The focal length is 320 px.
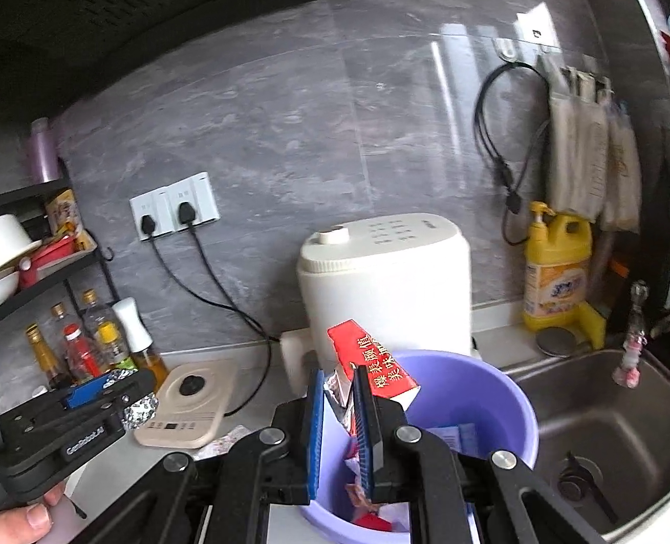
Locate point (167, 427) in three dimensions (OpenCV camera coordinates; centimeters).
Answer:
(-27.8, 25.1, 41.9)

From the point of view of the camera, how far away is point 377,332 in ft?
1.052

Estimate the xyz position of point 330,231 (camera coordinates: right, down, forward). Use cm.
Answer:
(-0.6, -5.0, 38.1)

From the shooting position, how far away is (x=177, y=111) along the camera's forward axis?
0.449 metres

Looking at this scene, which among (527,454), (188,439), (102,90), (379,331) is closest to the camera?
(527,454)

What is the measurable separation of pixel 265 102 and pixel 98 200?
39.1 cm

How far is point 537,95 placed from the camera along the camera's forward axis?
417 mm

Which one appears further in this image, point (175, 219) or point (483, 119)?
point (175, 219)

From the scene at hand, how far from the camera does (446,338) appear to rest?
0.327 metres

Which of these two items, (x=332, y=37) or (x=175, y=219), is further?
(x=175, y=219)

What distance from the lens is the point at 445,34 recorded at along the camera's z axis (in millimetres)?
397

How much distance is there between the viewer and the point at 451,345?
33.2 centimetres

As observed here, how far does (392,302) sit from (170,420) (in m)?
0.418

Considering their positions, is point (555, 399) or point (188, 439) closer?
point (188, 439)

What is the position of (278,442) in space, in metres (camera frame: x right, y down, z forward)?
(-0.014, 0.042, 0.070)

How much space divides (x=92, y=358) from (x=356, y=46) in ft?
2.328

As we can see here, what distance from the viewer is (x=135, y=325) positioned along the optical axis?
51.9cm

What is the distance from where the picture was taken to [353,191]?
0.500 meters

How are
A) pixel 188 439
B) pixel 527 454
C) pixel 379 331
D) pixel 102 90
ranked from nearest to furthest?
pixel 527 454 → pixel 379 331 → pixel 188 439 → pixel 102 90

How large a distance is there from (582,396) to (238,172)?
74.8cm

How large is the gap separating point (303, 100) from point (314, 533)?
596mm

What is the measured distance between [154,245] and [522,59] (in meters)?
0.771

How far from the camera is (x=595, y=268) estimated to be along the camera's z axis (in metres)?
0.466
